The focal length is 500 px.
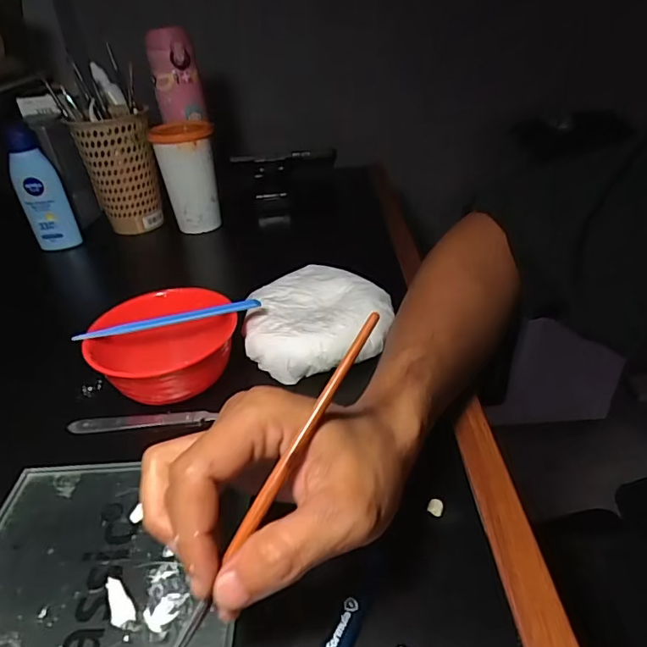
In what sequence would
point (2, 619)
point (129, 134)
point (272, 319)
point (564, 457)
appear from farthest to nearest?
1. point (564, 457)
2. point (129, 134)
3. point (272, 319)
4. point (2, 619)

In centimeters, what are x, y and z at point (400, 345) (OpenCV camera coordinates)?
(4.7, 1.3, 30.5)

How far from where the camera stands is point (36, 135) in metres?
0.600

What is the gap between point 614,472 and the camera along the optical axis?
3.606ft

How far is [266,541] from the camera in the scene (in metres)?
0.191

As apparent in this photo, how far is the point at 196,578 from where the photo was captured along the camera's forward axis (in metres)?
0.191

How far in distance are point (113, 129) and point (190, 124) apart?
0.296 ft

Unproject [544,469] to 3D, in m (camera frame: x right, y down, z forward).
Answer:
(0.516, 0.342, 1.159)

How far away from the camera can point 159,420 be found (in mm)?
363

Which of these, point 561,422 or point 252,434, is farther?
point 561,422

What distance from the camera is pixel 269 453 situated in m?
0.216

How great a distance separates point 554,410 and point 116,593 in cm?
131.9

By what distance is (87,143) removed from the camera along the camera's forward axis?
0.583 metres

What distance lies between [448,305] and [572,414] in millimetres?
1197

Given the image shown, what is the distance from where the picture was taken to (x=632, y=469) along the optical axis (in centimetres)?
108.7

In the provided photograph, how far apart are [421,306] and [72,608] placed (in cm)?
25.8

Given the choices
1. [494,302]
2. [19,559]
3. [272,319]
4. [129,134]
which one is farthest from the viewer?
[129,134]

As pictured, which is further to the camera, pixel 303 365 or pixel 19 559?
pixel 303 365

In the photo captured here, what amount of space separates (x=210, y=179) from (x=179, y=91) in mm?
129

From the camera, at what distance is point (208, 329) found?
0.402 m

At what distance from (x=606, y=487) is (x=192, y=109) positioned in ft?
3.650

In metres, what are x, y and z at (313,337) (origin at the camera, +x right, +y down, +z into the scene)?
(-0.007, 0.011, 0.377)

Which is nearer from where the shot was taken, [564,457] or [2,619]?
[2,619]
